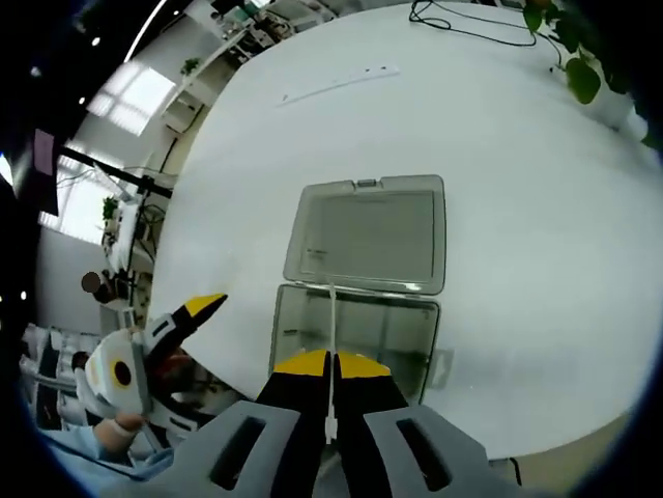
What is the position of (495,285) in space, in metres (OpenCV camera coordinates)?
(0.159, 0.031, 0.169)

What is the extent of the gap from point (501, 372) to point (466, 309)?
0.270 feet

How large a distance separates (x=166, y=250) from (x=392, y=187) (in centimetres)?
63.7

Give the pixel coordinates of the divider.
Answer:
(332, 323)

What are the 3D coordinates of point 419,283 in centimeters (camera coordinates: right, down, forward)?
(7.4, 2.6, 17.6)

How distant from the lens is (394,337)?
0.205 m

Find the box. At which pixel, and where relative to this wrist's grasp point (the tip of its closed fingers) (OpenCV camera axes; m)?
(278,323), offset (-0.062, 0.012, 0.096)

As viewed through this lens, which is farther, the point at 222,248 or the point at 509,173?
the point at 222,248

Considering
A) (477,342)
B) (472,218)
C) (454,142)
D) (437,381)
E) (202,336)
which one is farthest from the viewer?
(202,336)

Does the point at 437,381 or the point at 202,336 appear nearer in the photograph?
the point at 437,381

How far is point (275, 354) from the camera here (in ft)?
0.704

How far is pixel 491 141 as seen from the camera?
192 millimetres

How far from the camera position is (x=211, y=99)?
97.19 inches

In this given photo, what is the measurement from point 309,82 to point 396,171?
1.119 feet

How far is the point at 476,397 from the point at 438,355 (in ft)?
0.292

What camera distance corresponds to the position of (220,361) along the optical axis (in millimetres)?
317

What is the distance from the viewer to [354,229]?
0.225 meters

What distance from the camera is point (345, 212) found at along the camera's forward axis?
0.235 metres

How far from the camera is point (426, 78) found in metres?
0.250
